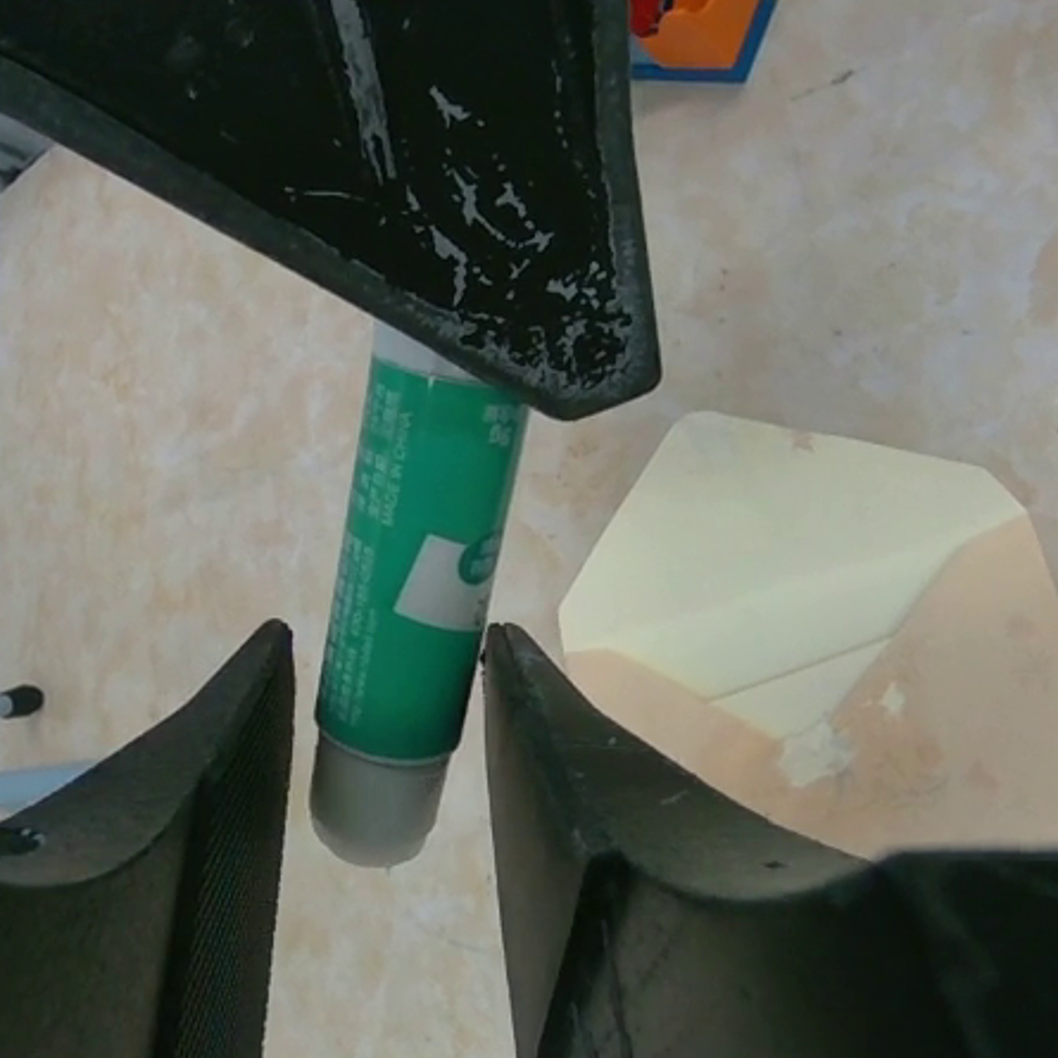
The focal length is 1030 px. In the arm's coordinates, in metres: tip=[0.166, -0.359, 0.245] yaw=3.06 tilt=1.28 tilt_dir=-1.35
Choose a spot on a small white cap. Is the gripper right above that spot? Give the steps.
Small white cap: pixel (376, 797)
Going straight down, the gripper lands at: (922, 736)
Offset right in the picture ≈ 0.011 m, ignoring height (the point only appears left of the landing spot because of the viewpoint)
Offset up in the picture ≈ -0.021 m
Picture right, in the arm's axes = (cos(yaw), sin(yaw)) = (cos(3.06), sin(3.06)) = (-0.997, 0.082)
Picture up, in the arm's axes = (-sin(yaw), cos(yaw)) = (-0.082, -0.997)
Move = offset right × picture right + offset up × picture up = 0.011 × (-0.997, 0.082) + (-0.021) × (-0.082, -0.997) = (-0.009, 0.022) m
Goal = tip + move = (0.166, -0.359) + (-0.009, 0.022) = (0.157, -0.337) m
Distance to move = √((-0.009)² + 0.022²) = 0.024 m
Lined up (within 0.02 m)? 0.024 ≥ 0.02, so no
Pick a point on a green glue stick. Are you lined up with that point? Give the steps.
Green glue stick: pixel (438, 424)
Going straight down, the gripper lands at: (922, 736)
Offset right in the picture ≈ 0.035 m, ignoring height (the point only appears left of the landing spot because of the viewpoint)
Offset up in the picture ≈ 0.018 m
Picture right, in the arm's axes = (cos(yaw), sin(yaw)) = (cos(3.06), sin(3.06)) = (-0.997, 0.082)
Picture up, in the arm's axes = (-sin(yaw), cos(yaw)) = (-0.082, -0.997)
Move = offset right × picture right + offset up × picture up = 0.035 × (-0.997, 0.082) + 0.018 × (-0.082, -0.997) = (-0.036, -0.015) m
Goal = tip + move = (0.166, -0.359) + (-0.036, -0.015) = (0.130, -0.374) m
Distance to move = √((-0.036)² + (-0.015)²) = 0.039 m
Lined up (within 0.02 m)? 0.039 ≥ 0.02, so no
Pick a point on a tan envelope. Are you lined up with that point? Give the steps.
Tan envelope: pixel (816, 635)
Going straight down, the gripper lands at: (922, 736)
Offset right in the picture ≈ -0.027 m
Offset up in the picture ≈ 0.033 m
Picture right, in the arm's axes = (cos(yaw), sin(yaw)) = (cos(3.06), sin(3.06)) = (-0.997, 0.082)
Picture up, in the arm's axes = (-sin(yaw), cos(yaw)) = (-0.082, -0.997)
Move = offset right × picture right + offset up × picture up = -0.027 × (-0.997, 0.082) + 0.033 × (-0.082, -0.997) = (0.024, -0.035) m
Goal = tip + move = (0.166, -0.359) + (0.024, -0.035) = (0.190, -0.394) m
Distance to move = √(0.024² + (-0.035)²) = 0.042 m
Lined up (within 0.02 m)? 0.042 ≥ 0.02, so no
